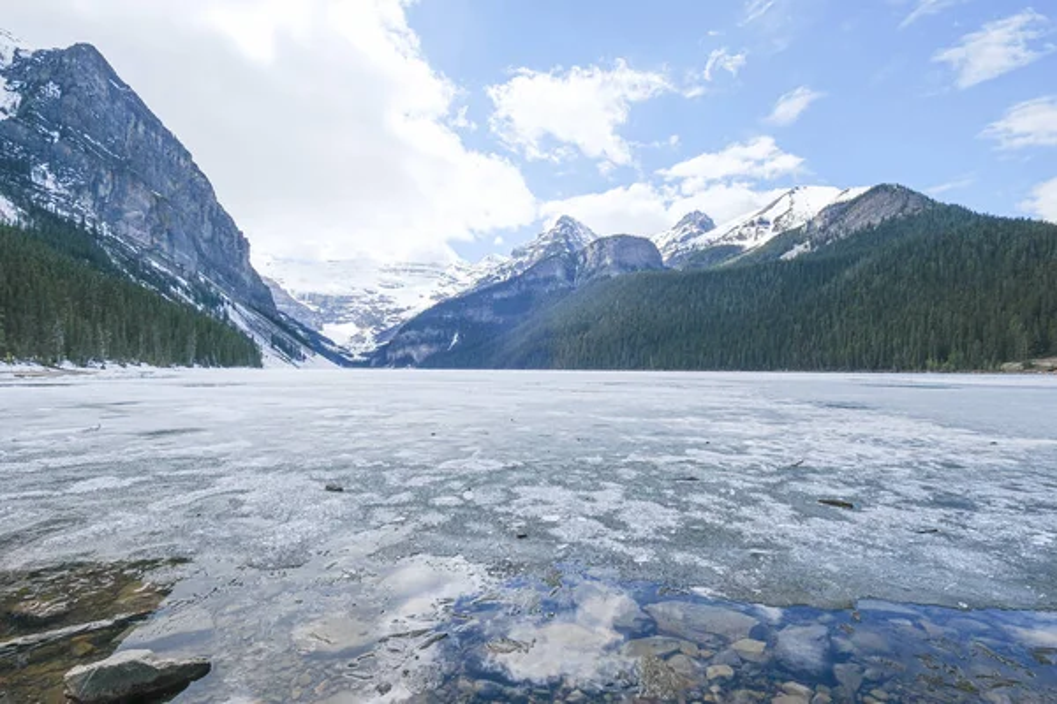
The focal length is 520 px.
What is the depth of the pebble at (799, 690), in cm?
387.7
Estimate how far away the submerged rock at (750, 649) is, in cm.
448.4
